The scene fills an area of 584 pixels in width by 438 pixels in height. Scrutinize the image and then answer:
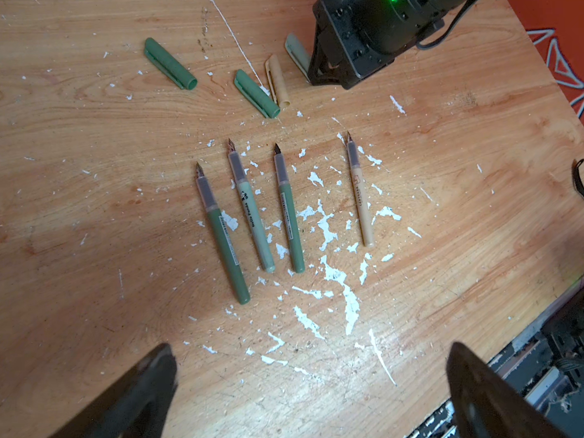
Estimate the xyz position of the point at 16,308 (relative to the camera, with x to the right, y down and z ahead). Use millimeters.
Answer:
(-189, 57, 206)

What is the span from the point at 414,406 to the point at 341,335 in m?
0.092

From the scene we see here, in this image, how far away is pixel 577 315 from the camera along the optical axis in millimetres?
338

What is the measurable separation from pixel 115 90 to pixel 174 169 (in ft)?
0.293

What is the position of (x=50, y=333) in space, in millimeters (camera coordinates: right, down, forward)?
(-167, 74, 208)

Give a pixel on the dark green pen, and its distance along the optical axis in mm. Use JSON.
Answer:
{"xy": [224, 240], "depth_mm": 245}

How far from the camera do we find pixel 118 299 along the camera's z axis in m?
0.222

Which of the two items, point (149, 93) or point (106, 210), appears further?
point (149, 93)

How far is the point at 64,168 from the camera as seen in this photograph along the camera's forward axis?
0.233 metres

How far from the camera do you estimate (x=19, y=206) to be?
0.220 meters

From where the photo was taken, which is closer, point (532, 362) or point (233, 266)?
point (233, 266)

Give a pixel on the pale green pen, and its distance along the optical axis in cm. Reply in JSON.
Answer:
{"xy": [253, 214], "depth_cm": 25.7}

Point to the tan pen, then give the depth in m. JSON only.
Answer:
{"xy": [360, 197], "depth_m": 0.290}

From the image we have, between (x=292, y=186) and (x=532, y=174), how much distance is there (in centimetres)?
37.4

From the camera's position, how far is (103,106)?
0.829 feet

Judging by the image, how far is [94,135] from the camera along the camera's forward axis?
0.805 ft

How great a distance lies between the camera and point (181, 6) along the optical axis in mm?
300

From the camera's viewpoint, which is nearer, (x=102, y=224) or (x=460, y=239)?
(x=102, y=224)

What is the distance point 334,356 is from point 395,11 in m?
0.269

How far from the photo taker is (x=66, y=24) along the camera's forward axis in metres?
0.262
